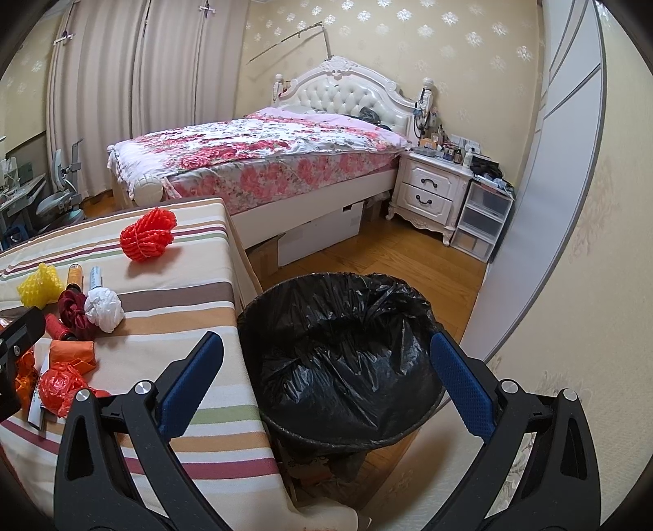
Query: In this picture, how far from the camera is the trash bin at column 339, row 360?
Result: 36.1 cm
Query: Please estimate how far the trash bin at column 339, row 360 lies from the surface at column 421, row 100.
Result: 205.7 cm
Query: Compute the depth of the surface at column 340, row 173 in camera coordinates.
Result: 123.2 cm
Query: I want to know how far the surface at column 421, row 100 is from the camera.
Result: 161.4 cm
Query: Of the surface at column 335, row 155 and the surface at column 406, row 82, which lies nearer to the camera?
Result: the surface at column 335, row 155
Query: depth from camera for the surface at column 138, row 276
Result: 23.6 cm
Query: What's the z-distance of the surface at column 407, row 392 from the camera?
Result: 27.8 cm
